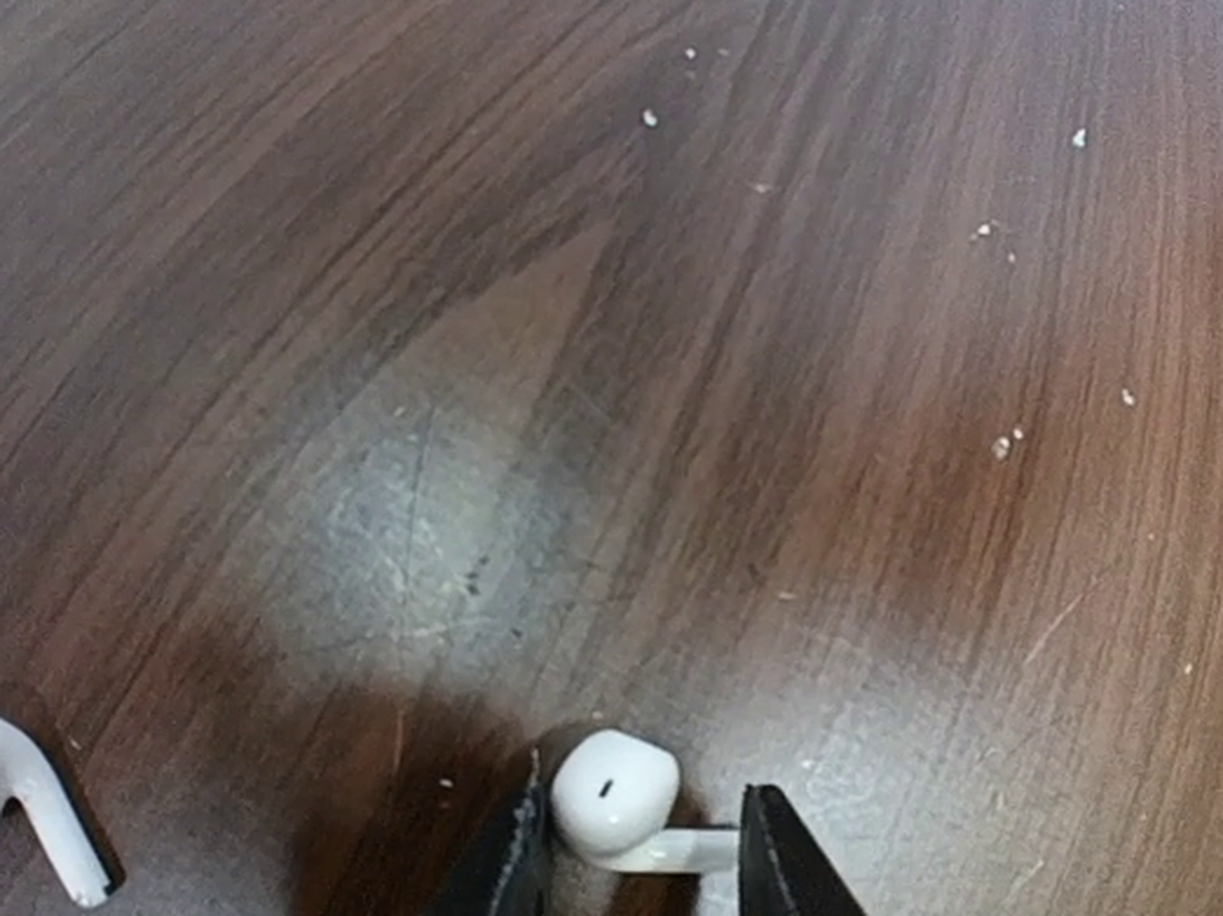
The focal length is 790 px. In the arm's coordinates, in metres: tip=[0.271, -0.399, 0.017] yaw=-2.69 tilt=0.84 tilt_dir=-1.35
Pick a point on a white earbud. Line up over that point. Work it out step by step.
White earbud: pixel (619, 781)
Where the gripper would land: (645, 822)
Gap right in the picture ≈ -0.004 m
Gap up in the picture ≈ 0.006 m
Picture right, in the arm's axes = (cos(yaw), sin(yaw)) = (cos(-2.69), sin(-2.69)) = (-0.900, -0.436)
Picture up, in the arm's axes = (-sin(yaw), cos(yaw)) = (0.436, -0.900)
Move = gap right × picture right + gap up × picture up = -0.004 × (-0.900, -0.436) + 0.006 × (0.436, -0.900) = (0.006, -0.004) m
Target = tip + move = (0.271, -0.399) + (0.006, -0.004) = (0.277, -0.403) m
Length of the move = √(0.006² + (-0.004)²) = 0.007 m
Lined up to begin with (within 0.02 m)? 0.007 < 0.02, so yes
